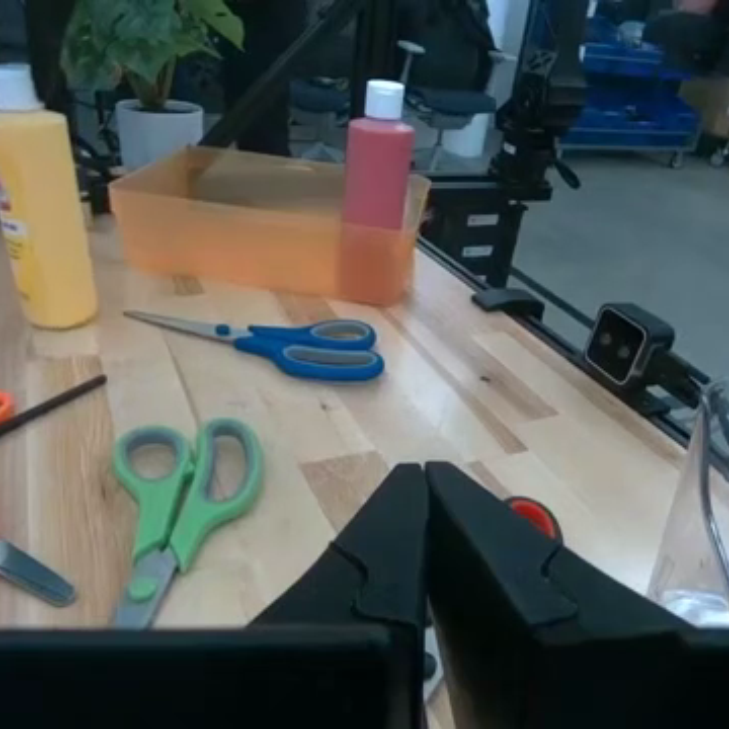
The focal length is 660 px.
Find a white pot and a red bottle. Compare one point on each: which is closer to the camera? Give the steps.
White pot: at (156, 132), depth ≈ 72.0 cm
Red bottle: at (373, 246), depth ≈ 51.0 cm
Depths: 51.0 < 72.0
Answer: red bottle
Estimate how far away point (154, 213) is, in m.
0.527
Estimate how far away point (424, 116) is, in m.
3.564
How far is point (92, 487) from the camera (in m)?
0.323
